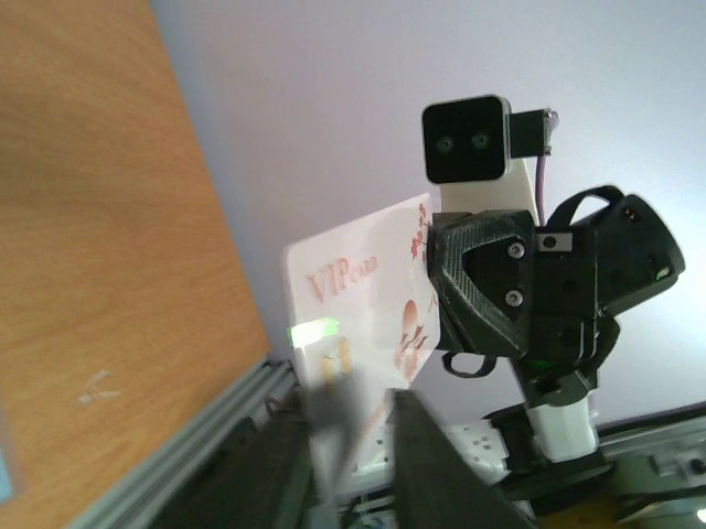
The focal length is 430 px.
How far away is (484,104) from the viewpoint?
20.9 cm

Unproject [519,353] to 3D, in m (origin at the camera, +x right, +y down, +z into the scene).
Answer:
(0.070, 0.038, 0.177)

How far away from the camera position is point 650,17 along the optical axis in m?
0.637

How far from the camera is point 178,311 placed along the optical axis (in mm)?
509

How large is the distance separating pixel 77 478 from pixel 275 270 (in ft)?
1.503

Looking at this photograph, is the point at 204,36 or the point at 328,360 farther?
the point at 204,36

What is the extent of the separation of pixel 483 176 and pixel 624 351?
61.0 cm

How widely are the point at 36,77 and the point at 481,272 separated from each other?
0.460 metres

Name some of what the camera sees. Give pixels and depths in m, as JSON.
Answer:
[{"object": "card", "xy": [353, 298], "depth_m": 0.087}]

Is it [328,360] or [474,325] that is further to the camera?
[474,325]

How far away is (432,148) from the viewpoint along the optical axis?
0.730 ft

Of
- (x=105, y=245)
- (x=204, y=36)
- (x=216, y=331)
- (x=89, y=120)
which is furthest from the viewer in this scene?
(x=204, y=36)

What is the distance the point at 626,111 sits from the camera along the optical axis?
25.70 inches

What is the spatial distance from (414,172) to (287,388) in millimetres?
419

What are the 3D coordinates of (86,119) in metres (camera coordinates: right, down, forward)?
(-0.284, -0.153, 0.462)

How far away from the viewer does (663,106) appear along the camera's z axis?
64.4cm

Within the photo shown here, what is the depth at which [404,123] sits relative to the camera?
2.307 ft

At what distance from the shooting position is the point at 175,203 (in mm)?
584
